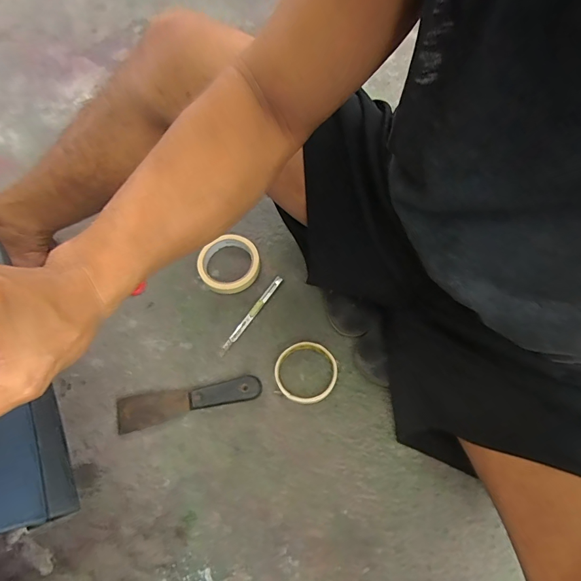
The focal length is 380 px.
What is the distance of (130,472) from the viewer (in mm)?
497

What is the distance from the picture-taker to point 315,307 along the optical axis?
0.59 meters

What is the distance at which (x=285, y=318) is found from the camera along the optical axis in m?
0.58

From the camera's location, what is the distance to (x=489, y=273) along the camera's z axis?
11.93 inches

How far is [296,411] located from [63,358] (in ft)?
1.15

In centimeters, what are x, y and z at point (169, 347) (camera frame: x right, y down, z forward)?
(-17.9, 8.4, 56.4)

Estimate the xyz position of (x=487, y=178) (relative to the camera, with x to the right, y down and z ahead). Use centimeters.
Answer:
(13.6, -7.7, 26.3)

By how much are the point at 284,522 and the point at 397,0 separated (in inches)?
20.66

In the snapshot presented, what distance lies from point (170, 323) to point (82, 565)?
313 millimetres

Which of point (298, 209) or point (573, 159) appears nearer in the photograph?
point (573, 159)

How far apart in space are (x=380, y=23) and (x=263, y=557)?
54.0 centimetres

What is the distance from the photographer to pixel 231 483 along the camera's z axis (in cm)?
48.8

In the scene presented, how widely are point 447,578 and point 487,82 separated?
507mm

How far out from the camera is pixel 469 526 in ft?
1.51

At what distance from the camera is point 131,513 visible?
479 millimetres

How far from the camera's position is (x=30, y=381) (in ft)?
0.69

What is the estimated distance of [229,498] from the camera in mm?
481

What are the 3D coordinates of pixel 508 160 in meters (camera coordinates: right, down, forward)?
(0.140, -0.084, 0.245)

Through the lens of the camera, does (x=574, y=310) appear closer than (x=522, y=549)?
Yes

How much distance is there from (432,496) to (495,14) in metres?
0.49

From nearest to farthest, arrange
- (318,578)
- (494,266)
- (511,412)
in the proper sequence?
(494,266) < (511,412) < (318,578)

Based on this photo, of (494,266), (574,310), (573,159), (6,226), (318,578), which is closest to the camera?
(573,159)

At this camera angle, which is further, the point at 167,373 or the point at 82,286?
the point at 167,373
